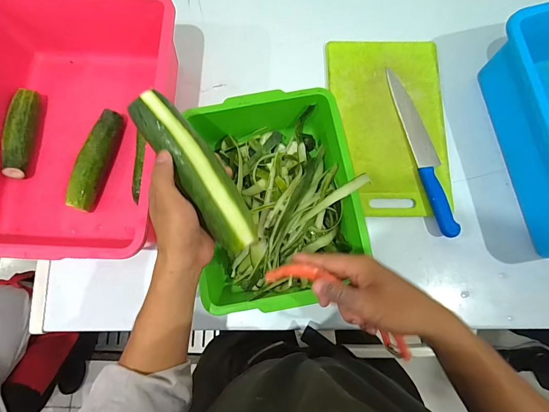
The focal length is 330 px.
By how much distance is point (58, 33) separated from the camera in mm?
559

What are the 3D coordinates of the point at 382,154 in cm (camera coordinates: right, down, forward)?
(18.6, -8.9, 56.4)

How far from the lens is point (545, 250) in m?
0.519

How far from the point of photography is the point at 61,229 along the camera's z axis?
54.3 centimetres

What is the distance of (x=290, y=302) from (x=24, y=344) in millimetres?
1067

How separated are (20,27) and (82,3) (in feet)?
0.363

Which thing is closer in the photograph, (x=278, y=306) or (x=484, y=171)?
(x=278, y=306)

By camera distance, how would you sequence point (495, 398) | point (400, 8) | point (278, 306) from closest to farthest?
point (495, 398) → point (278, 306) → point (400, 8)

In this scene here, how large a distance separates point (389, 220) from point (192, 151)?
0.362 m

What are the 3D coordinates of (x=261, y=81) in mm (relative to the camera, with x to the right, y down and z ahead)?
(-23, -230, 608)

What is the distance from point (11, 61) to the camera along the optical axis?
550 mm

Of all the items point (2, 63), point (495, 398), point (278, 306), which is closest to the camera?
point (495, 398)

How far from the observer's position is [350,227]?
473 mm

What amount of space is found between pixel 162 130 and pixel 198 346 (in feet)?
2.161

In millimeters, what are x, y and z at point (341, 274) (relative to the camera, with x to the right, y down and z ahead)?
(74, 75, 360)

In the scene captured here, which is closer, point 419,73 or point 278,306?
point 278,306

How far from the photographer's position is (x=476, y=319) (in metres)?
0.532

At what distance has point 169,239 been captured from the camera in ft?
1.090

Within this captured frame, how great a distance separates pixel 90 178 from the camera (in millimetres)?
524

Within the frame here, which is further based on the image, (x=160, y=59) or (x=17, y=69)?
(x=17, y=69)

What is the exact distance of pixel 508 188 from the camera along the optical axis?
576mm

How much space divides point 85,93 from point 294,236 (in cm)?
45.4

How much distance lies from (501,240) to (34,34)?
0.879 metres
